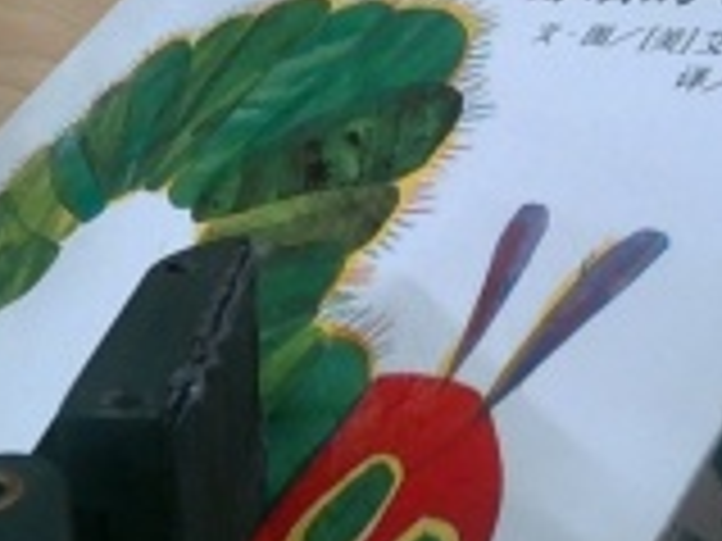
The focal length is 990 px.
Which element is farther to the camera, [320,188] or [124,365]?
[320,188]

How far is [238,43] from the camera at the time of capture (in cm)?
17.6

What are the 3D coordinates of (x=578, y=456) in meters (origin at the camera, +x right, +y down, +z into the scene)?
(0.017, 0.015, 0.077)

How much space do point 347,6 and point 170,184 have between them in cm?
4.1

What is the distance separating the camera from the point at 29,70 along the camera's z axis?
25.9 cm

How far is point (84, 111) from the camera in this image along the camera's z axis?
0.195 m

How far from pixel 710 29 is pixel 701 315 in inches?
1.34

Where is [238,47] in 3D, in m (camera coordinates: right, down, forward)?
(-0.022, -0.040, 0.176)

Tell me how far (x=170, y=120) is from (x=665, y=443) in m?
0.120

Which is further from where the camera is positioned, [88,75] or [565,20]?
[88,75]

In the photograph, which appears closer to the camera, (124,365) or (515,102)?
(124,365)

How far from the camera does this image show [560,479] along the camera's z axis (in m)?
0.079

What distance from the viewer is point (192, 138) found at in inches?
6.48

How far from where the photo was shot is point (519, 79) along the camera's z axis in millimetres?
113

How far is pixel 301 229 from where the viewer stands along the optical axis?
0.436 feet

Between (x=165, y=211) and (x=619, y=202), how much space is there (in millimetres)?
84

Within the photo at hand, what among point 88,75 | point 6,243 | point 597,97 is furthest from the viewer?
point 88,75

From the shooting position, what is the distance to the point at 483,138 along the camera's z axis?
10.8 centimetres

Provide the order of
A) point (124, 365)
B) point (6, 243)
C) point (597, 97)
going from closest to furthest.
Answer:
point (124, 365)
point (597, 97)
point (6, 243)

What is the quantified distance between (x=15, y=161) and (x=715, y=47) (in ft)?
0.478

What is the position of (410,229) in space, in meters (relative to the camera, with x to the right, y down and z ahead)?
(0.006, -0.005, 0.112)

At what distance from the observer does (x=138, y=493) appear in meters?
0.070
